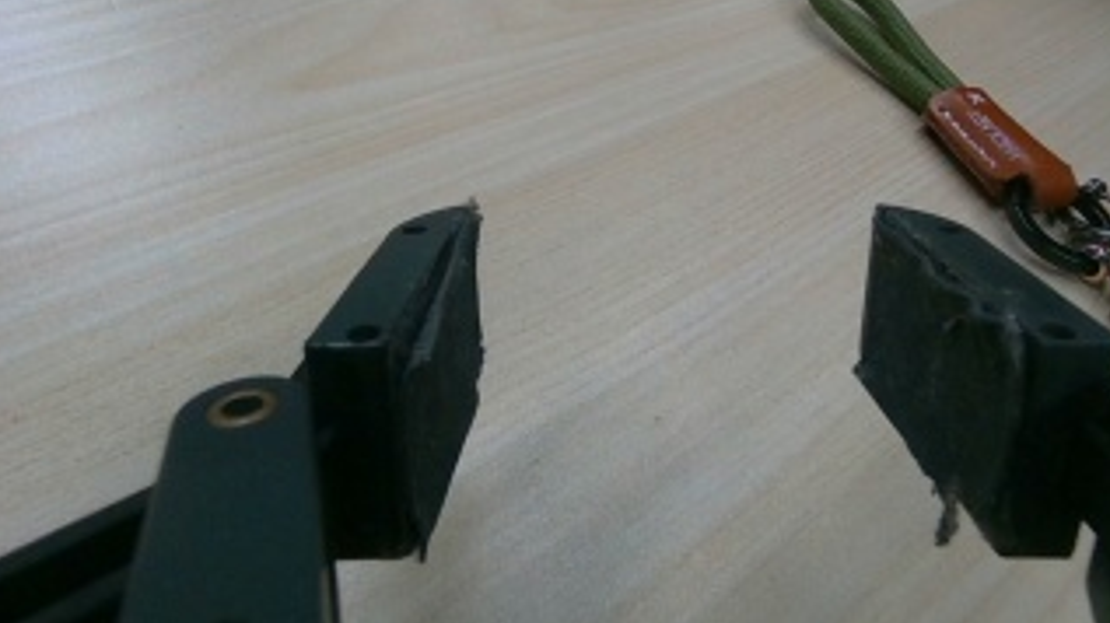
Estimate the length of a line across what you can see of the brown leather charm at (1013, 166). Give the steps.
Actual size ≈ 4.3 cm
Edges: (933, 95), (1061, 209)
Size in the image = sqrt((1061 - 933)^2 + (209 - 95)^2) = 171 px
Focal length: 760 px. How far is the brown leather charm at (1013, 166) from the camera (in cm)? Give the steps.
Distance from the camera = focal length * actual size / size in the image = 760 * 4.3 / 171 = 19.1 cm
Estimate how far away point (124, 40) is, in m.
0.18
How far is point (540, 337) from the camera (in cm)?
14.1
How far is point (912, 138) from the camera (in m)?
0.20
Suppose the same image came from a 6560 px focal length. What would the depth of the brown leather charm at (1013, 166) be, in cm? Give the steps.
Distance from the camera = focal length * actual size / size in the image = 6560 * 4.3 / 171 = 165.0 cm
